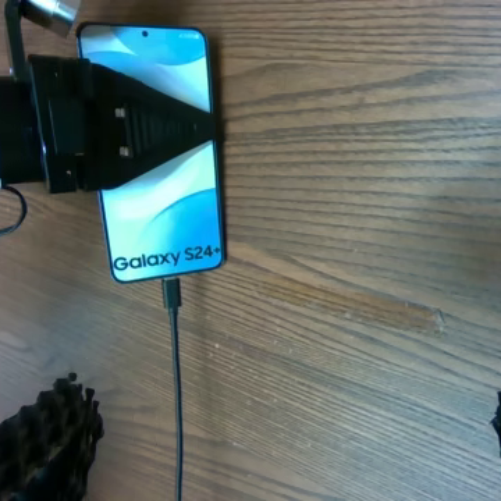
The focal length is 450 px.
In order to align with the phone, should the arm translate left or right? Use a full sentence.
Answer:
In the photo, the phone is found to the left of the gripper.
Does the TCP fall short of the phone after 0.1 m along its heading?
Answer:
yes
